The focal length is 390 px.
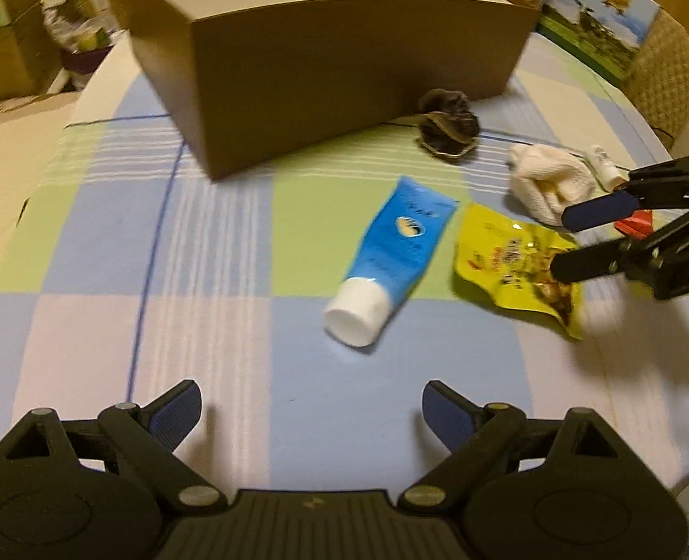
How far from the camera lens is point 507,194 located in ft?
0.947

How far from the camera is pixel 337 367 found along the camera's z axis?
0.193 metres

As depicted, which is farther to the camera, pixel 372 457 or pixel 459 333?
pixel 459 333

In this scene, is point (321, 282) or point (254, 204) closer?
point (321, 282)

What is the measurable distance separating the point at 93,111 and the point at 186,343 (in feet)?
0.835

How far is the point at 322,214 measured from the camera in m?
0.246

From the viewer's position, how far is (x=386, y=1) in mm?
194

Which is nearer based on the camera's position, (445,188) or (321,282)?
(321,282)

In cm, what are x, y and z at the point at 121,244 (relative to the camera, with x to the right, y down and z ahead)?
(-13.8, -2.3, 21.1)

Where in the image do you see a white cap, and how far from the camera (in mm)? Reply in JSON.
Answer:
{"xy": [358, 312], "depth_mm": 183}

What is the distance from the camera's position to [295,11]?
170 millimetres

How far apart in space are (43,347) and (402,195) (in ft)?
0.812

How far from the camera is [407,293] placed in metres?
0.223

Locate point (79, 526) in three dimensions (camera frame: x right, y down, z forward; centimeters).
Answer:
(-4.1, 3.9, 4.0)

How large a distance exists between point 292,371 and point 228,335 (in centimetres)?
3.8

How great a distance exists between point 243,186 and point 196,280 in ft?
0.255

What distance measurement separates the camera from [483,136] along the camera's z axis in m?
0.326

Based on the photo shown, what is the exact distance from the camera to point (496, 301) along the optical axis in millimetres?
219
